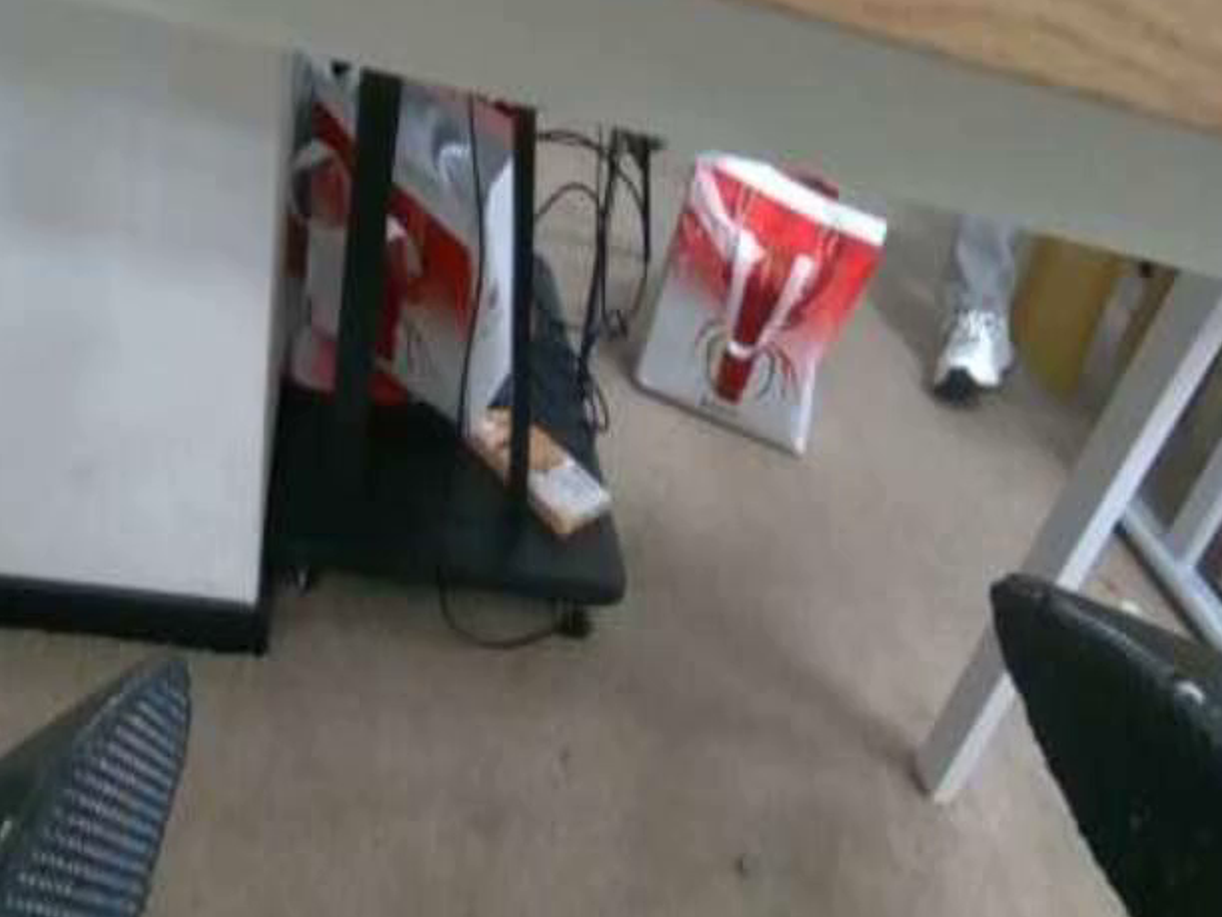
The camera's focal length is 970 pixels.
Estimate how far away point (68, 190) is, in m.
0.79
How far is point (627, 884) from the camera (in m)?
0.97
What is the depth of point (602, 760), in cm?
106.6
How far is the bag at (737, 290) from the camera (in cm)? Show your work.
Real size ≈ 27.3 cm
Opposite edges: (667, 263), (838, 331)
Size in the image = √((838 - 667)² + (331 - 263)²) = 184 px
Depth = focal length · real size / size in the image = 970 · 27.3 / 184 = 143.9 cm
